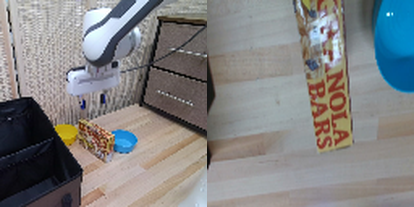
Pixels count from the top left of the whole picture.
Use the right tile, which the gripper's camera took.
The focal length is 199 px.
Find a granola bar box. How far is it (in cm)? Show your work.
Location: (329, 73)
Endpoints: (306, 76), (346, 73)
Size in pixels = sqrt((346 - 306)^2 + (76 - 73)^2) = 40 px
Real size ≈ 3.3 cm
Depth = focal length * real size / size in pixels = 199 * 3.3 / 40 = 16.4 cm
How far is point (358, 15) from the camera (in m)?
0.271
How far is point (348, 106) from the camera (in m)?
0.177
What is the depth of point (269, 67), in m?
0.297
